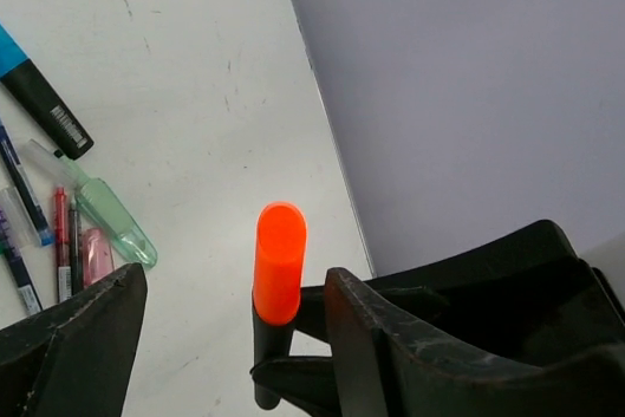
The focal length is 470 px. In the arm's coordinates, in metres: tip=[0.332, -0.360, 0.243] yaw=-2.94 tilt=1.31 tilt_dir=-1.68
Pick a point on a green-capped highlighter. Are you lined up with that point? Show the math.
Green-capped highlighter: pixel (99, 202)
Going straight down, the gripper lands at: (233, 276)
Error right in the picture ≈ 0.067 m (measured in the arm's xy plane; from this camera angle, the point appears left of the landing spot)
Error up in the picture ≈ 0.087 m
Picture right, in the arm's axes = (cos(yaw), sin(yaw)) = (cos(-2.94), sin(-2.94)) = (-0.980, -0.200)
Picture up, in the arm's axes = (-sin(yaw), cos(yaw)) = (0.200, -0.980)
Move = error right × picture right + error up × picture up = 0.067 × (-0.980, -0.200) + 0.087 × (0.200, -0.980) = (-0.048, -0.099) m
New position = tip + move = (0.332, -0.360) + (-0.048, -0.099) = (0.284, -0.459) m
Length of the move = √((-0.048)² + (-0.099)²) = 0.110 m
Lined up (within 0.02 m)? 0.110 ≥ 0.02, so no
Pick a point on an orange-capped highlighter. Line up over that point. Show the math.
Orange-capped highlighter: pixel (280, 228)
Going straight down, the gripper lands at: (233, 276)
Error right in the picture ≈ 0.005 m
Error up in the picture ≈ 0.014 m
Picture right, in the arm's axes = (cos(yaw), sin(yaw)) = (cos(-2.94), sin(-2.94)) = (-0.980, -0.200)
Picture up, in the arm's axes = (-sin(yaw), cos(yaw)) = (0.200, -0.980)
Move = error right × picture right + error up × picture up = 0.005 × (-0.980, -0.200) + 0.014 × (0.200, -0.980) = (-0.002, -0.015) m
New position = tip + move = (0.332, -0.360) + (-0.002, -0.015) = (0.330, -0.375) m
Length of the move = √((-0.002)² + (-0.015)²) = 0.015 m
Already lined up (within 0.02 m)? 0.015 < 0.02, so yes
